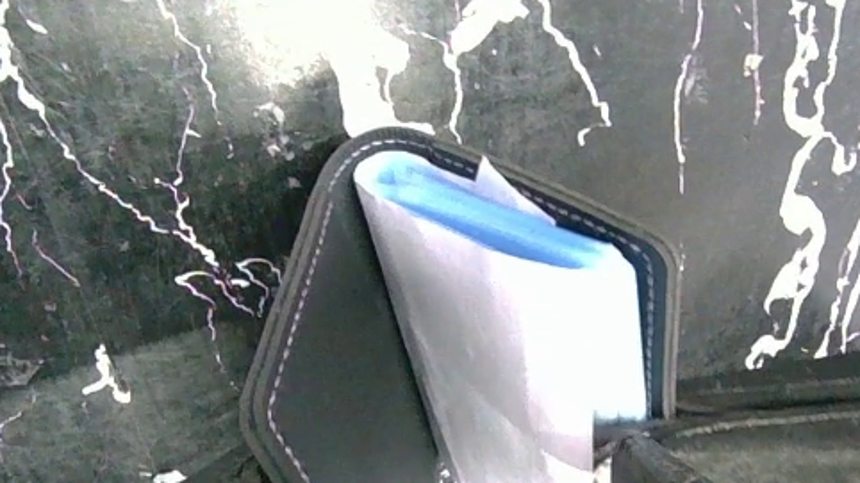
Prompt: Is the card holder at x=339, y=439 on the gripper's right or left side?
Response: Left.

